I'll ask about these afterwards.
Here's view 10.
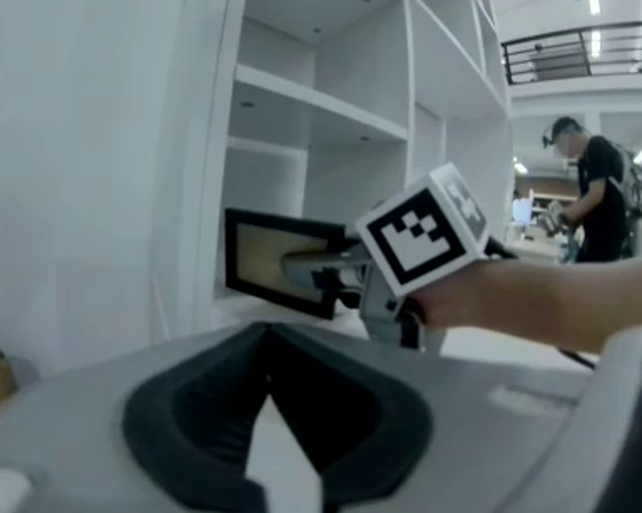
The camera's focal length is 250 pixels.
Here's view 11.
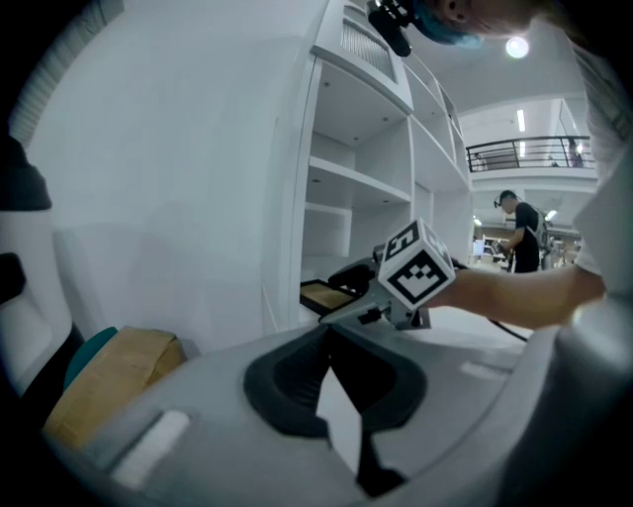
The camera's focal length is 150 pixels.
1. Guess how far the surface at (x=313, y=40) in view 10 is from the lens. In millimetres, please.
425 mm
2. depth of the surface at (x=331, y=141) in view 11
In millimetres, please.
458 mm
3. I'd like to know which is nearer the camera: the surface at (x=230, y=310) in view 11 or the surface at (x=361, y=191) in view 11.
the surface at (x=361, y=191) in view 11
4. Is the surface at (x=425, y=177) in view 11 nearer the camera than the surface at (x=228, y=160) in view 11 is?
no
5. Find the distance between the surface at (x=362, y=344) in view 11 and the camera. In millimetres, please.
76 mm
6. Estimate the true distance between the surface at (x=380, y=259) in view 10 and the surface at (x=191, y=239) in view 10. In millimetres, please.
145 mm
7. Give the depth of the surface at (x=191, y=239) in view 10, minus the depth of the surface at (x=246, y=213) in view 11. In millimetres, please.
-208 mm
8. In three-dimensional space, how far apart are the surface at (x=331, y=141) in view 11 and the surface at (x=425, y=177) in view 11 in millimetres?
567 mm
